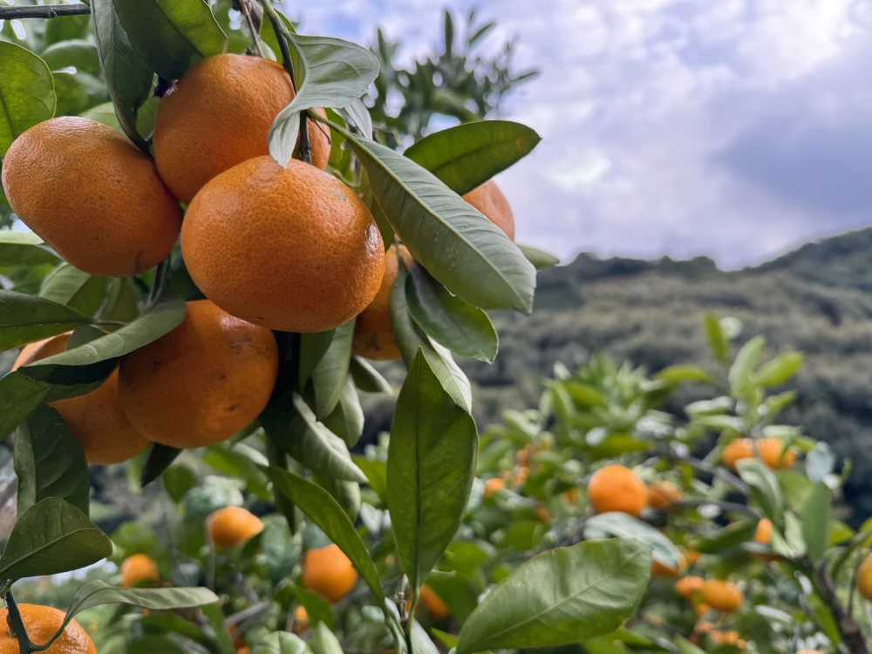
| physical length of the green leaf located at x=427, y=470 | 3.7 inches |
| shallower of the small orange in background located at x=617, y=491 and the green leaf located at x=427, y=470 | the green leaf |
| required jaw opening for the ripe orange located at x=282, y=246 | 2.7 inches |
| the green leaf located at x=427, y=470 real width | 1.4 inches |
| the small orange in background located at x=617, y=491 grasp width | 2.4 inches |
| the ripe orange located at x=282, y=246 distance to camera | 10.4 inches |
